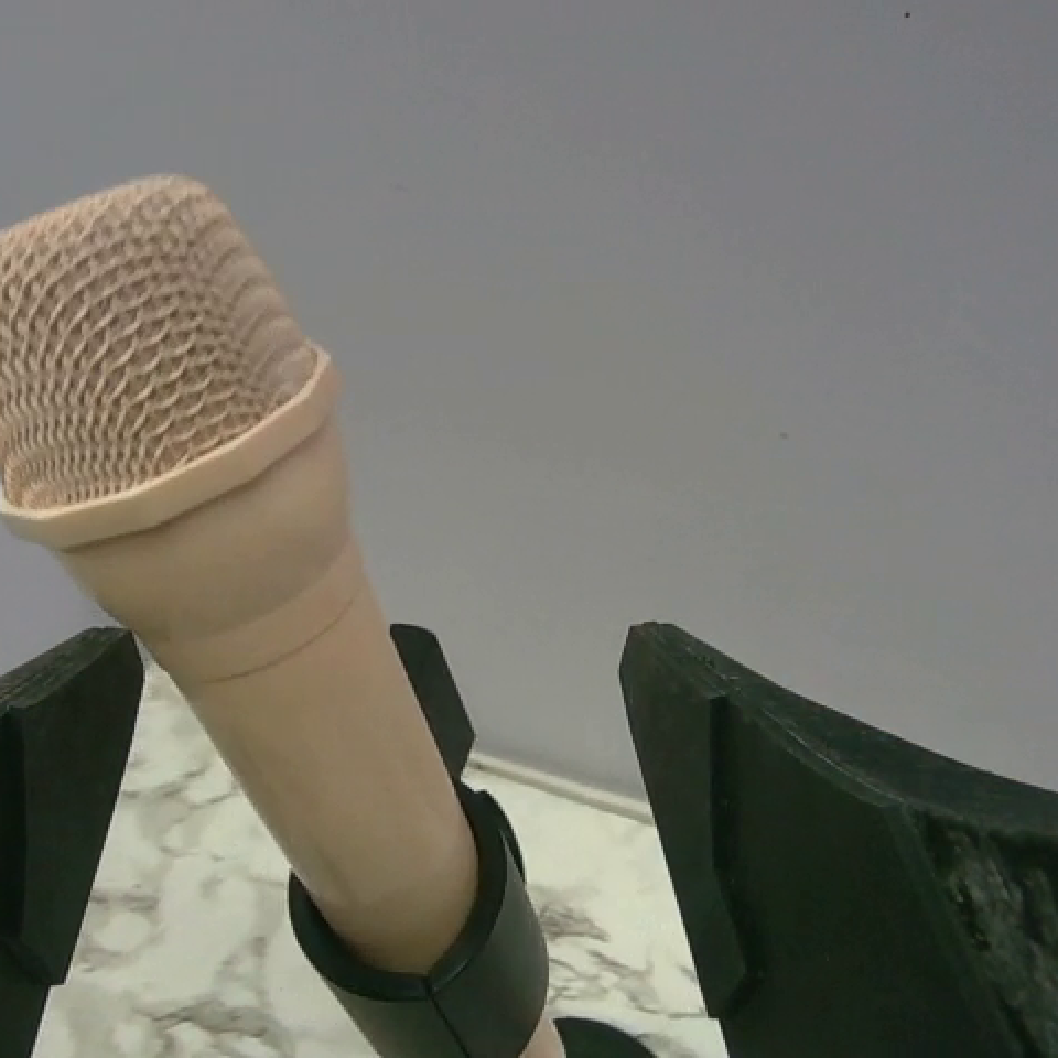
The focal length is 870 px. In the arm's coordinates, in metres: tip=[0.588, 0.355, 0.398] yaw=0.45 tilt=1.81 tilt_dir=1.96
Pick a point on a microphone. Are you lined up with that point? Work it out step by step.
Microphone: at (256, 640)
Spot straight below the gripper: (378, 648)
Gap right in the image ≈ -0.009 m
Gap up in the image ≈ -0.021 m
Image right, in the arm's axes = (cos(yaw), sin(yaw)) = (cos(0.45), sin(0.45)) = (0.900, 0.435)
Image up, in the arm's axes = (-sin(yaw), cos(yaw)) = (-0.435, 0.900)
Move = gap right × image right + gap up × image up = -0.009 × (0.900, 0.435) + (-0.021) × (-0.435, 0.900) = (0.001, -0.023) m
Goal = tip + move = (0.588, 0.355) + (0.001, -0.023) = (0.589, 0.332) m
Length of the move = √(0.001² + (-0.023)²) = 0.023 m
Lined up (within 0.02 m)? 0.023 ≥ 0.02, so no
